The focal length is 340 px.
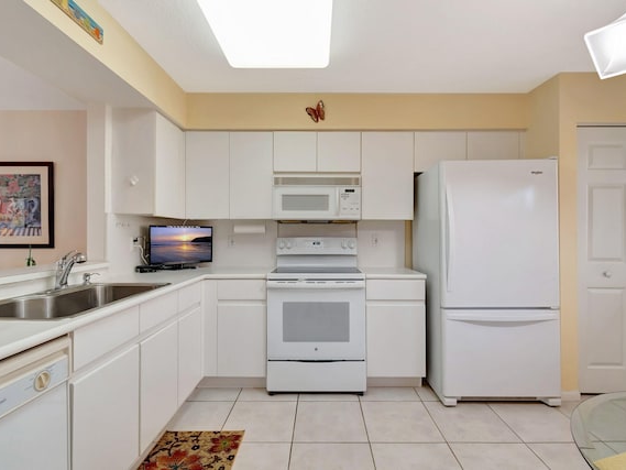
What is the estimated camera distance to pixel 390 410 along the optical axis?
2.39 meters

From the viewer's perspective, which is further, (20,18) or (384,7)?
(384,7)

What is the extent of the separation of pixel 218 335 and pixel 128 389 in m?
1.10

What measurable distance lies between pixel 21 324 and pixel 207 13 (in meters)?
1.38

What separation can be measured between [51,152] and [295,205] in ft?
7.21

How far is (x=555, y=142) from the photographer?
2522 mm

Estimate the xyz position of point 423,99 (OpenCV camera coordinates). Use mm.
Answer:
(942, -1156, 2915)

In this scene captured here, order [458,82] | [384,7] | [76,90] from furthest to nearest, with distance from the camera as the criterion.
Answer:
1. [458,82]
2. [76,90]
3. [384,7]

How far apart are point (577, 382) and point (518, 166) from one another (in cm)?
165

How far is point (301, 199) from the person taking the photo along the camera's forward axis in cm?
293

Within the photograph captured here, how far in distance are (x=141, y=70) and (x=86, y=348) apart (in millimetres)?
1748

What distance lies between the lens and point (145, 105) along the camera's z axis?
2.45m

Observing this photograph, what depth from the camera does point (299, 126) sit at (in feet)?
9.67

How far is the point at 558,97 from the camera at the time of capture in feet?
8.19

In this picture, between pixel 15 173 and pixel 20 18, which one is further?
pixel 15 173

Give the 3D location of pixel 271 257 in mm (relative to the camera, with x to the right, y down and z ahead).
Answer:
(-396, 210, 3309)

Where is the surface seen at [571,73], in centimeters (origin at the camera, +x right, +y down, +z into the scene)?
(191, -120, 249)

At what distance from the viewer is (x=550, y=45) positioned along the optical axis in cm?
215

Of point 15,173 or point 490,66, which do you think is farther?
point 15,173

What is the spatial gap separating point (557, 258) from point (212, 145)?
2.81 metres

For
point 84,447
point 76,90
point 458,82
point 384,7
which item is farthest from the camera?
point 458,82

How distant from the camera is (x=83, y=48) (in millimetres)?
1694

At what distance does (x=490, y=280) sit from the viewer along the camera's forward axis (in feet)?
7.78
